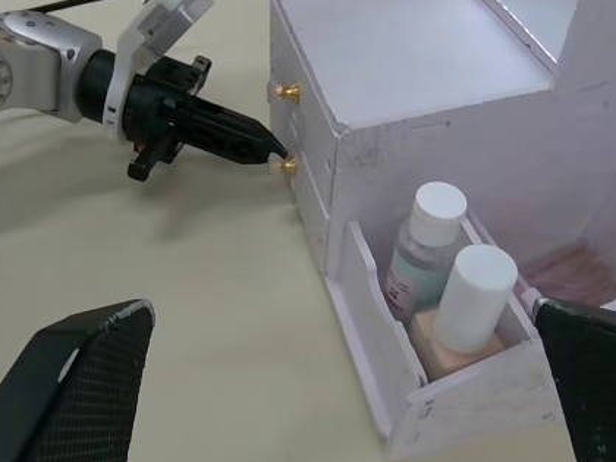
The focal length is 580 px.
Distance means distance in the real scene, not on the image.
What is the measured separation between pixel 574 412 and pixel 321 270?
259 millimetres

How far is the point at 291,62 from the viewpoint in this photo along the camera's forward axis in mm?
338

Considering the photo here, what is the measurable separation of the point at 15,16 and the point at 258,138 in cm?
17.2

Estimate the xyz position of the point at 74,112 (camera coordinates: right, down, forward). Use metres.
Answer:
(-0.159, -0.080, 0.391)

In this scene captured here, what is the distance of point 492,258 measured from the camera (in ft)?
0.744

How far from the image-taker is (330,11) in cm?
35.3

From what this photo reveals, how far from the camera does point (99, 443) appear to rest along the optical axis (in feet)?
0.244

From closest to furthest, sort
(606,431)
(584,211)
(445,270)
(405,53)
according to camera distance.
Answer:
(606,431) < (445,270) < (405,53) < (584,211)

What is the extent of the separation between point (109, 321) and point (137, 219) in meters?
0.319

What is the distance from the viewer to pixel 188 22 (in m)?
0.358

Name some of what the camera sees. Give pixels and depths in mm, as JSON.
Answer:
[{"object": "bottles", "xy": [455, 279], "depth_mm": 232}]

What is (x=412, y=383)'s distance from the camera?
0.256m

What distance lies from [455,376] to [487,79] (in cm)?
15.3

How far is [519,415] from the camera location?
11.42 inches

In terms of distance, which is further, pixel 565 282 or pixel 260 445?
pixel 565 282

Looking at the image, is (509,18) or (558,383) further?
(509,18)

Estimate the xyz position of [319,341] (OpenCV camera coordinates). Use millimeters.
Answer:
(6, 65, 336)

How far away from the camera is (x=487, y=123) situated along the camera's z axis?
300mm
